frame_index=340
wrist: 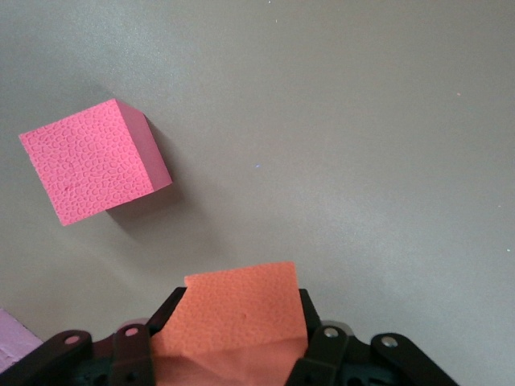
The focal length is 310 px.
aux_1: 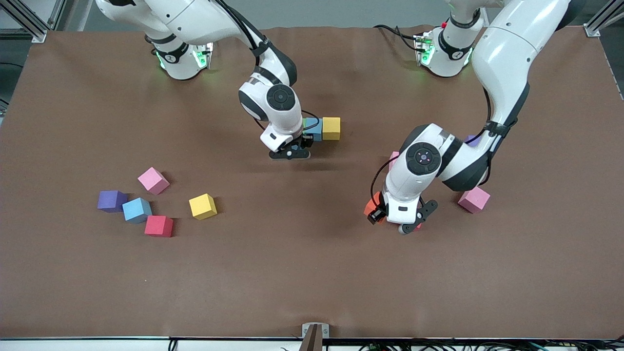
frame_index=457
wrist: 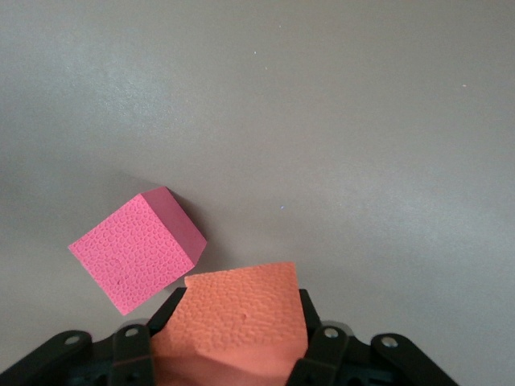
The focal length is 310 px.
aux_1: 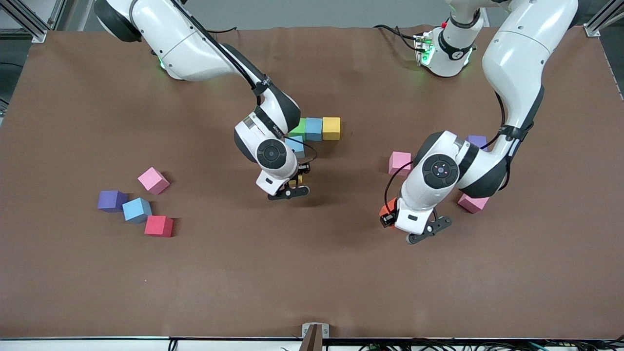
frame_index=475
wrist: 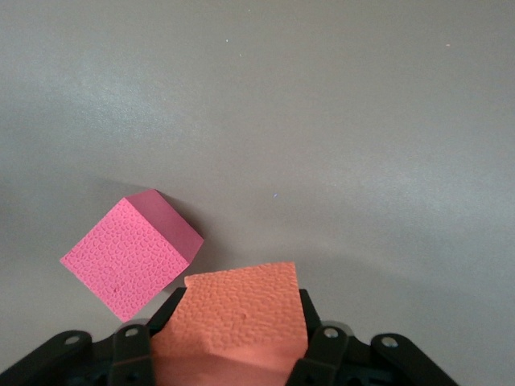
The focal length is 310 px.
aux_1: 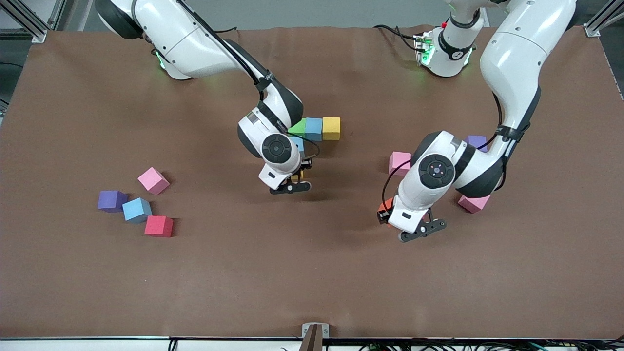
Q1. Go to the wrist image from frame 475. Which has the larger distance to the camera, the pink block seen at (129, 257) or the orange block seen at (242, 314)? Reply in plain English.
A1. My answer is the pink block.

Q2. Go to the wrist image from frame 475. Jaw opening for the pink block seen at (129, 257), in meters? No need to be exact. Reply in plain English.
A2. 0.08 m wide.

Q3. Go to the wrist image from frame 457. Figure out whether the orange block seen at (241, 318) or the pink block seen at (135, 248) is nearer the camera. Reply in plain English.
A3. The orange block sits closer.

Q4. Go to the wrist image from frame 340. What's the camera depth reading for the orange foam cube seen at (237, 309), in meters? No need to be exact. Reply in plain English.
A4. 0.12 m or so.

